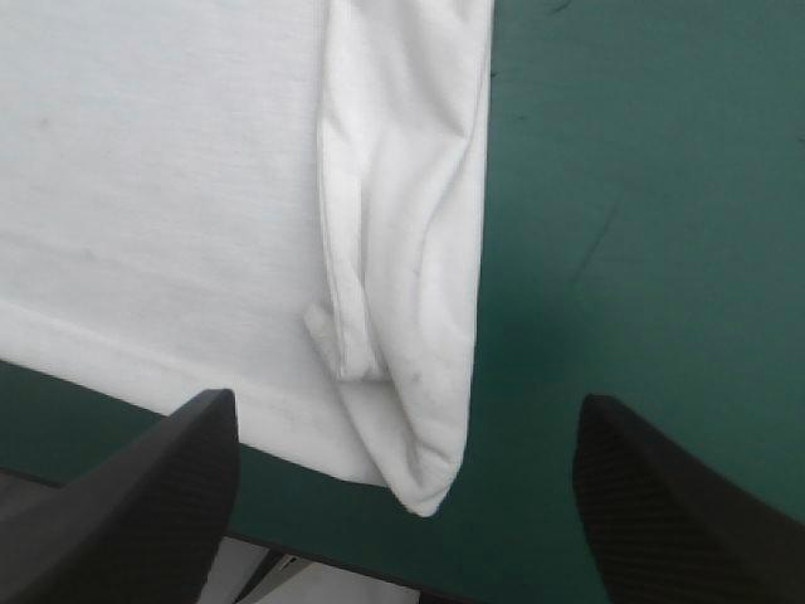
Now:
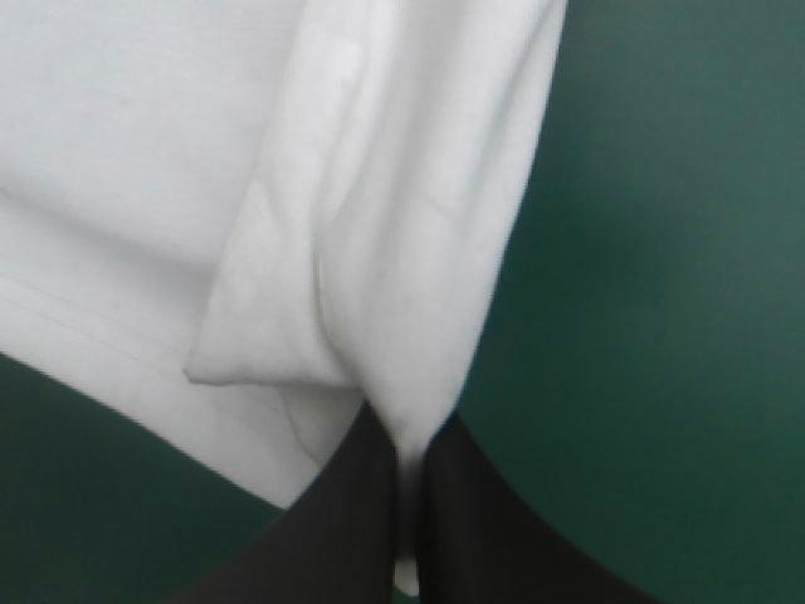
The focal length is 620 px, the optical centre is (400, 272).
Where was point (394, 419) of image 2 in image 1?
moved
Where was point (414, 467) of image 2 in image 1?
on the gripper
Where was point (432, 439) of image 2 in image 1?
on the gripper
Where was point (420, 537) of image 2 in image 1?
on the gripper
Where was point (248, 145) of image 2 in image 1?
out of view
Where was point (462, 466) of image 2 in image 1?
on the gripper
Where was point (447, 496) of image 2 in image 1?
on the gripper
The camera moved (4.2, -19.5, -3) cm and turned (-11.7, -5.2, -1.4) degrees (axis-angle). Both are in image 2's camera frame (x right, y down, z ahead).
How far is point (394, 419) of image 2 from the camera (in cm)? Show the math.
Same point in image 1: it moved, so can't triangulate
Depth by eye ≈ 10.4 cm
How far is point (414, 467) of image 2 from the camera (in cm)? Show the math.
Same point in image 1: it moves with the camera, so can't triangulate
Depth by eye ≈ 10.0 cm
